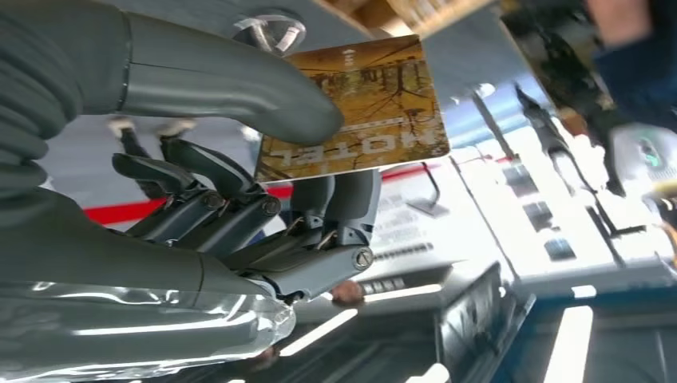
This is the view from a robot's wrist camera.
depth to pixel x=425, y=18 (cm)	24
